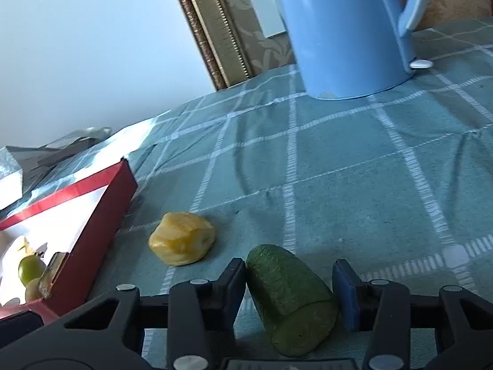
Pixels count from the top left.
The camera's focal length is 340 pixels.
Operator: If we cropped this photo down to only its right half, would the blue kettle located at 348,23 still be in it?
Robot: yes
Operator: If you convert top-origin pixel y to y-up coordinates using y' = height - y, which has the larger y', the cucumber located at 298,310 or the blue kettle located at 348,23?
Robot: the blue kettle
